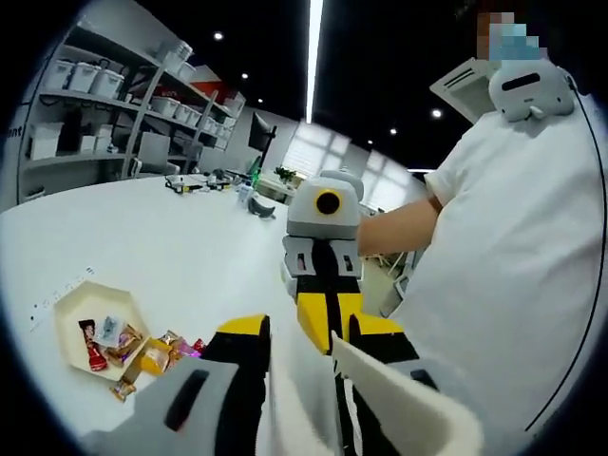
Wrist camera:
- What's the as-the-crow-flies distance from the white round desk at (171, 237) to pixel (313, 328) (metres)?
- 0.63 m
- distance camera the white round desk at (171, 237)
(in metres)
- 0.56 m
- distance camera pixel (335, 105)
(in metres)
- 4.03 m
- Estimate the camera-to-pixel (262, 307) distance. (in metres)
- 0.47 m
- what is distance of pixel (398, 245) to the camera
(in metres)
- 0.35 m
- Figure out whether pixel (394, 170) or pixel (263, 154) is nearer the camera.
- pixel (263, 154)
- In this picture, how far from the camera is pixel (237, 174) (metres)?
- 1.97 m
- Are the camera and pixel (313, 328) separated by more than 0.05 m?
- yep
